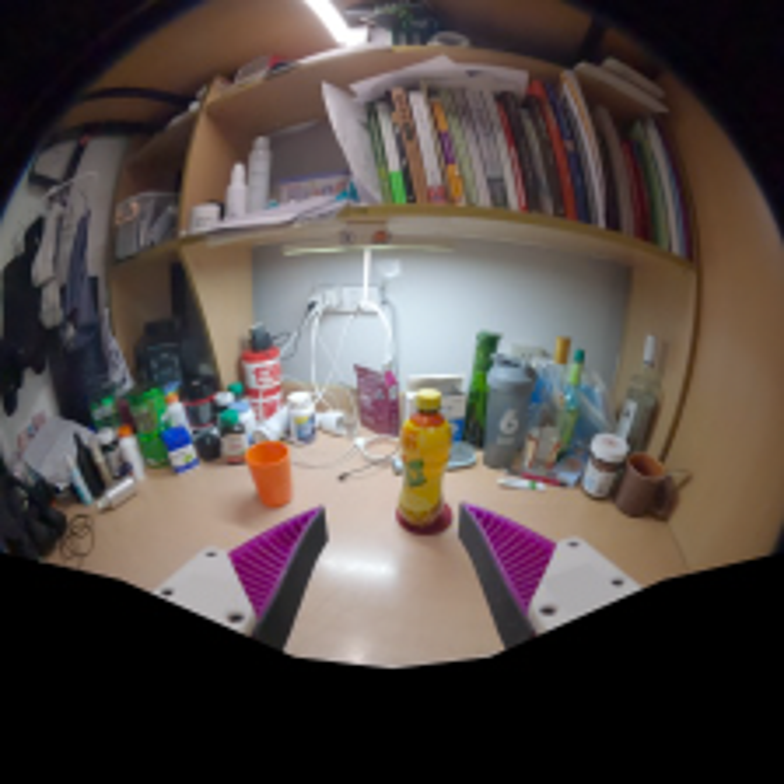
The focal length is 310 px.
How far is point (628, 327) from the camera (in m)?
0.59
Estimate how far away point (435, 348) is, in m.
0.83
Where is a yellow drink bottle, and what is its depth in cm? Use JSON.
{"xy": [425, 439], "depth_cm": 37.1}
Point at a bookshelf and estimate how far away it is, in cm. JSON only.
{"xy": [225, 295], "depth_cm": 62.9}
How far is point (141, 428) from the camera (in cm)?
47.0
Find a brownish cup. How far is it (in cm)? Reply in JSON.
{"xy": [645, 484], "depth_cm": 37.3}
